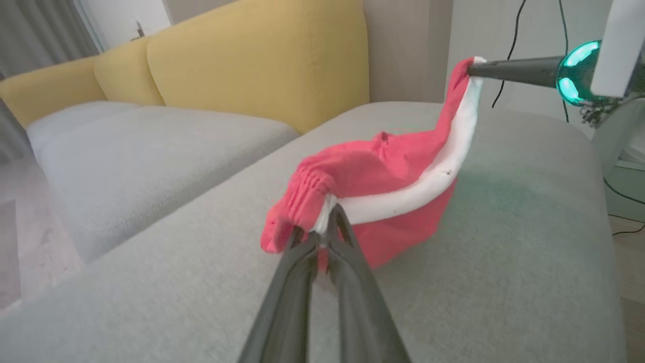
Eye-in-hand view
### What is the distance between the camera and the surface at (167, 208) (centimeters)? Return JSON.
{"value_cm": 47.8}

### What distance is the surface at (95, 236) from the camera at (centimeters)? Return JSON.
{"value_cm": 42.0}

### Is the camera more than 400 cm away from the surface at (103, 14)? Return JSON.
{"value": false}

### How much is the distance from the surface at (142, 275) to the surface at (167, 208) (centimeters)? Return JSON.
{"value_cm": 26.5}

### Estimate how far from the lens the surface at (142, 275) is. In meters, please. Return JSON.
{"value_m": 0.248}

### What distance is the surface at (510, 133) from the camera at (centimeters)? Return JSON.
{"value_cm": 40.3}

